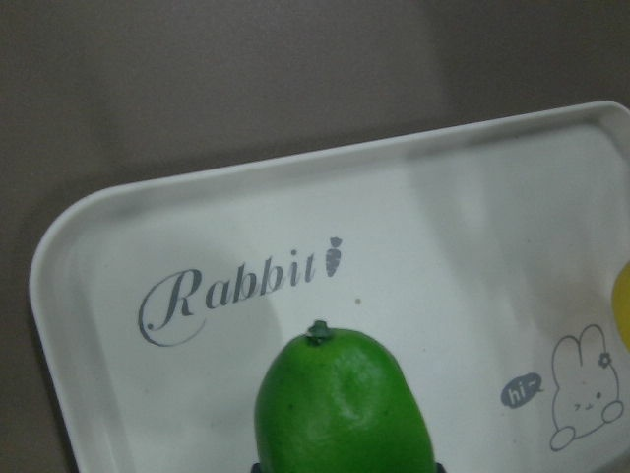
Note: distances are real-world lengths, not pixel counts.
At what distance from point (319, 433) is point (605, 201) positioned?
23.0cm

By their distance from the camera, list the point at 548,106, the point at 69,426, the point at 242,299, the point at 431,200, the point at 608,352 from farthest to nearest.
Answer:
the point at 608,352
the point at 548,106
the point at 431,200
the point at 242,299
the point at 69,426

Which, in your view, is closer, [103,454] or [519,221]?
[103,454]

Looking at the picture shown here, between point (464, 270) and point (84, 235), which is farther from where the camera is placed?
point (464, 270)

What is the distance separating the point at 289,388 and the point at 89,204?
0.300 ft

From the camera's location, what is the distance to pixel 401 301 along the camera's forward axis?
21.4 centimetres

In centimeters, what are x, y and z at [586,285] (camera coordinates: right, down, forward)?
(15.3, 2.6, 25.8)

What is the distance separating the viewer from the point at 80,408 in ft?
0.53

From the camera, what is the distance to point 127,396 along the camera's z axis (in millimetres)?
172

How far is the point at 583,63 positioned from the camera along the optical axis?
25.3 cm

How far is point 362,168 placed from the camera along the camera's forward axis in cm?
20.4

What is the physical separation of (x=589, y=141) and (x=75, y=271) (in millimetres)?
264

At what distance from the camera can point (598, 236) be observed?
0.852 ft

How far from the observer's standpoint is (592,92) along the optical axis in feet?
0.84

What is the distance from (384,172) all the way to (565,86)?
0.12 metres

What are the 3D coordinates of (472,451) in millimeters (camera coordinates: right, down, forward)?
(80, 108, 233)

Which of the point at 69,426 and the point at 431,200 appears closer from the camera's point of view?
the point at 69,426

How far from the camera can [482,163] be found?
229mm

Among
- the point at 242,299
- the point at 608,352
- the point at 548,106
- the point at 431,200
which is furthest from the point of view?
the point at 608,352

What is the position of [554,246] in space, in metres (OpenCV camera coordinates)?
(0.130, 0.004, 0.248)

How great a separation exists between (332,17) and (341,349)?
144 millimetres

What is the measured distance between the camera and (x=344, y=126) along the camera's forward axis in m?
0.20

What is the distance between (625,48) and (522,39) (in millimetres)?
79
